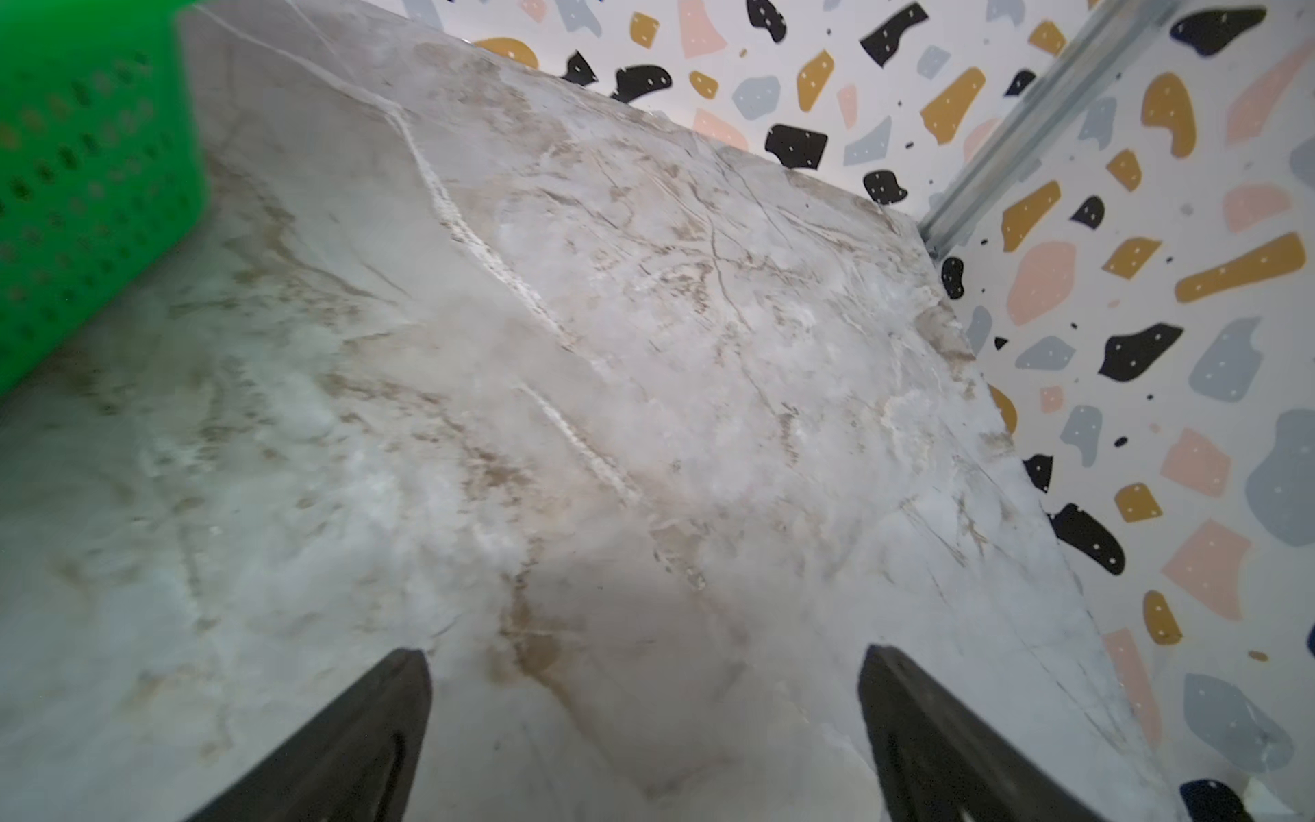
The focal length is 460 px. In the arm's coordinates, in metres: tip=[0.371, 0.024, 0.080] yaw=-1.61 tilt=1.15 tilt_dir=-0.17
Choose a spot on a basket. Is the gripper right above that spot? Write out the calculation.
Basket: pixel (103, 178)
Going straight down, the gripper lands at: (590, 714)
Offset right in the image ≈ -0.173 m
Offset up in the image ≈ 0.118 m
Image right, in the arm's axes = (cos(yaw), sin(yaw)) = (cos(-1.61), sin(-1.61)) = (-0.039, -0.999)
Image up, in the arm's axes = (-sin(yaw), cos(yaw)) = (0.999, -0.039)
Move = offset right · image right + offset up · image up = -0.173 · (-0.039, -0.999) + 0.118 · (0.999, -0.039) = (0.125, 0.168) m
Goal = tip + move = (0.371, 0.024) + (0.125, 0.168) = (0.496, 0.192) m
Length of the move = √(0.125² + 0.168²) = 0.209 m
Lined up (within 0.02 m)? 0.209 ≥ 0.02, so no
